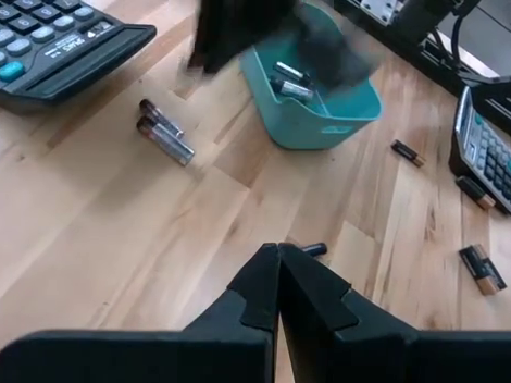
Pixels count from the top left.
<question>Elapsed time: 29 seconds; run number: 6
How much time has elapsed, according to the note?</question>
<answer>29 seconds</answer>
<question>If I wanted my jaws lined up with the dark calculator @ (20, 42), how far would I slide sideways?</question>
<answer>16.9cm left</answer>
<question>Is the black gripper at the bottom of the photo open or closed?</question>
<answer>The gripper looks closed, with its fingers together in the middle.</answer>
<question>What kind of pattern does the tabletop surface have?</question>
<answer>It has a wood-grain pattern made up of planks in lighter and darker tones.</answer>
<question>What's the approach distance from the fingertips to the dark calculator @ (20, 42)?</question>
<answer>about 16.6cm</answer>
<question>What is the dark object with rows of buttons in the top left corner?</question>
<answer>A calculator</answer>
